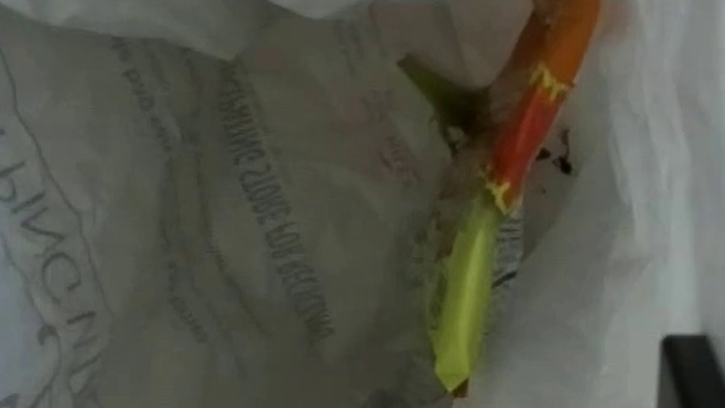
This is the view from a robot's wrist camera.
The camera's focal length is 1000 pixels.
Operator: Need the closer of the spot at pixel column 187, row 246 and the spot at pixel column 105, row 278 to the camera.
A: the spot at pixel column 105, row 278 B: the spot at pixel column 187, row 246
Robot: A
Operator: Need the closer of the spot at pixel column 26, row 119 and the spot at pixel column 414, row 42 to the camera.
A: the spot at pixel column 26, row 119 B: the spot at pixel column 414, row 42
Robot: A
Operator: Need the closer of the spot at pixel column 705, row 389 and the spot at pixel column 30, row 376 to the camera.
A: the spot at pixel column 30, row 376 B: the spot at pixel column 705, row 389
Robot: B
